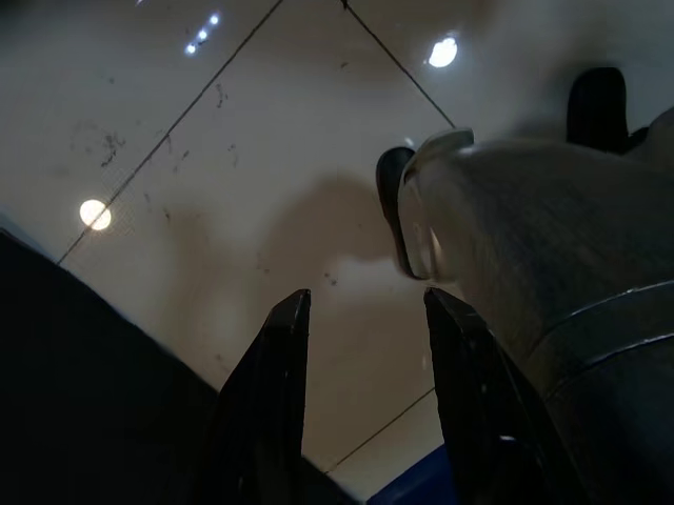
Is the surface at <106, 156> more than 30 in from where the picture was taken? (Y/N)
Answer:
N
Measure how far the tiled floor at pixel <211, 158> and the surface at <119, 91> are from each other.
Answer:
about 5.5 in
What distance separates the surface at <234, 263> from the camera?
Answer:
about 24.5 in
